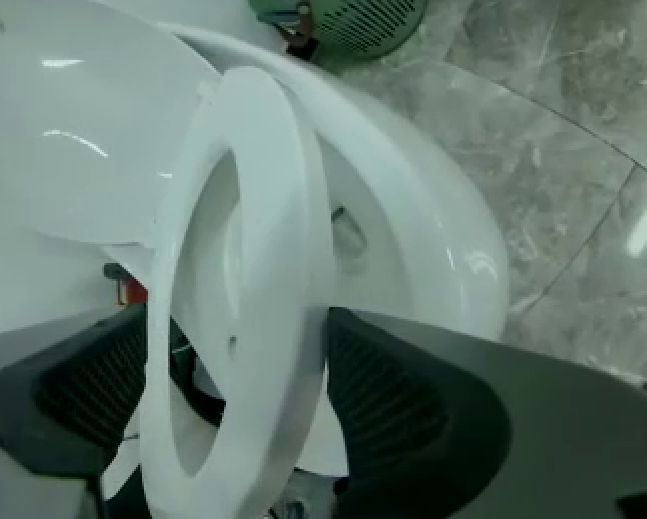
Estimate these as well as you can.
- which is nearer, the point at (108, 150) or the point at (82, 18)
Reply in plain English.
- Between the point at (108, 150) and the point at (82, 18), the one that comes first in depth is the point at (82, 18).
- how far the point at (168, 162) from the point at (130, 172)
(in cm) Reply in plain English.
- A straight line from the point at (168, 162) to the point at (130, 172) would be 6.1 centimetres long.
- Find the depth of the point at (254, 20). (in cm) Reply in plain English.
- Measured from the camera, the point at (254, 20) is 60.4 centimetres away.
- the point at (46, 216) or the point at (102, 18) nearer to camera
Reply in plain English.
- The nearer to the camera, of the point at (46, 216) and the point at (102, 18), is the point at (102, 18).
